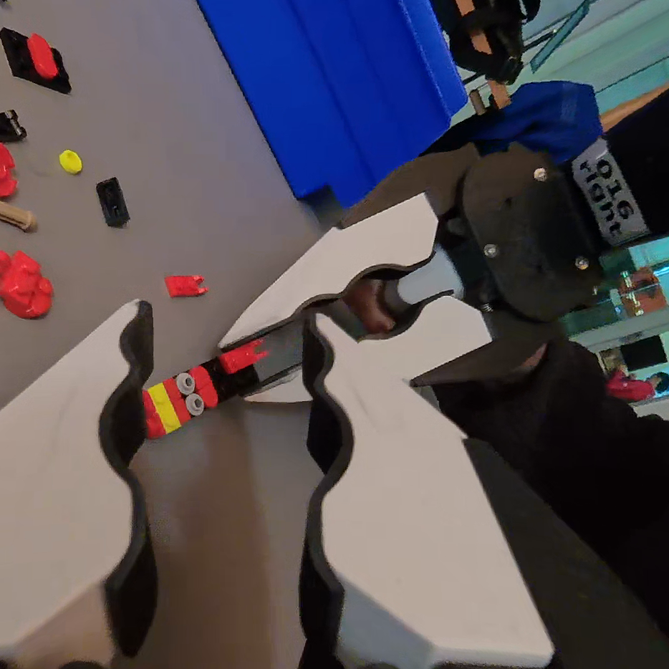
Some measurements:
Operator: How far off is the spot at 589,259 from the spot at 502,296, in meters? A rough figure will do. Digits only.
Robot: 0.05
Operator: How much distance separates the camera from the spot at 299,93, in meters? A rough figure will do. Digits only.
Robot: 0.35
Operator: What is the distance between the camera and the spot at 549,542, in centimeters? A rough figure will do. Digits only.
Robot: 8
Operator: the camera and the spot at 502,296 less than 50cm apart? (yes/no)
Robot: yes
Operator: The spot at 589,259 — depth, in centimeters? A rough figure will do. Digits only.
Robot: 26
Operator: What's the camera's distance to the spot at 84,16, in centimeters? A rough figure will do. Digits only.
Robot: 24
